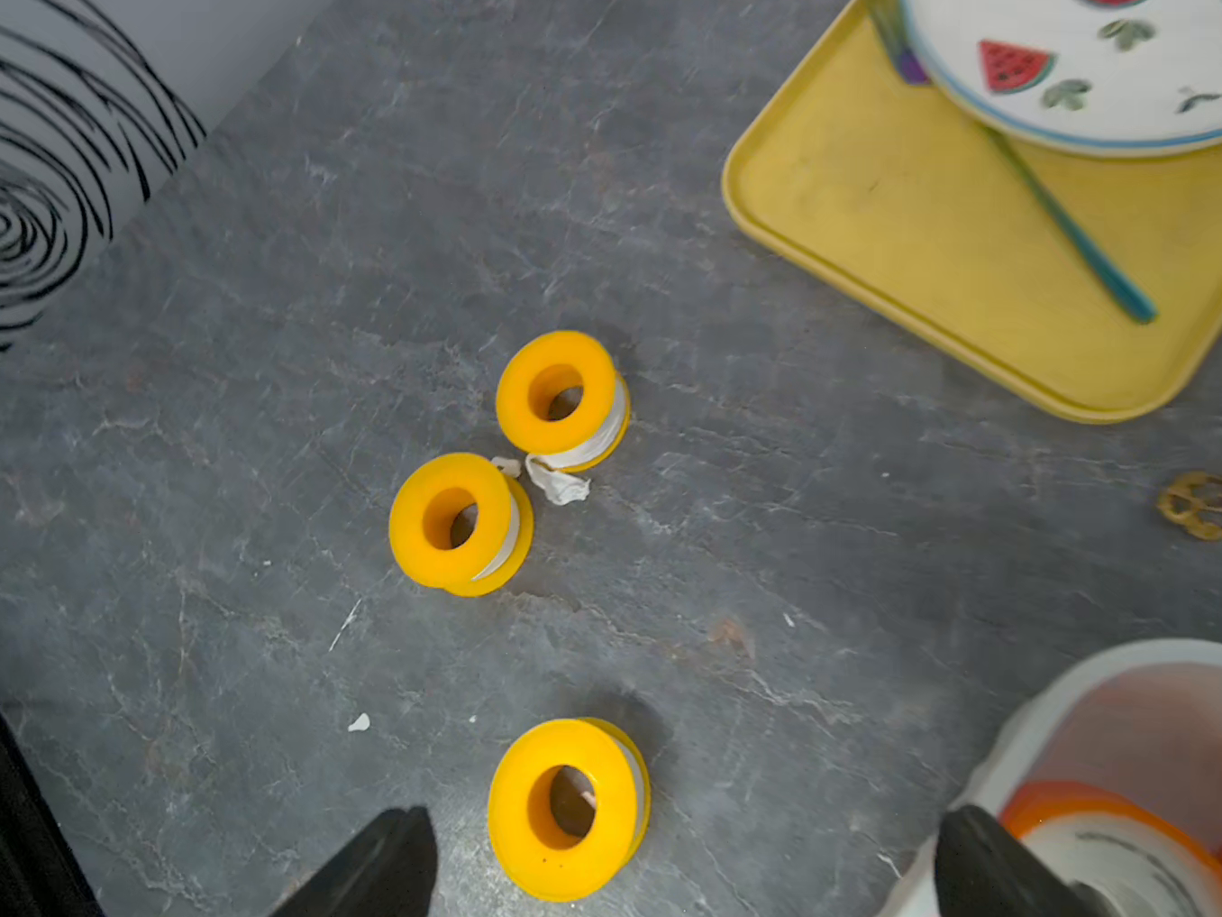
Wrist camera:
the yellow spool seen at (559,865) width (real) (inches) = 2.4
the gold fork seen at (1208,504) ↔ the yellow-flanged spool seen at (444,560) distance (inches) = 12.1
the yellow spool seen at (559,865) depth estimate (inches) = 8.7
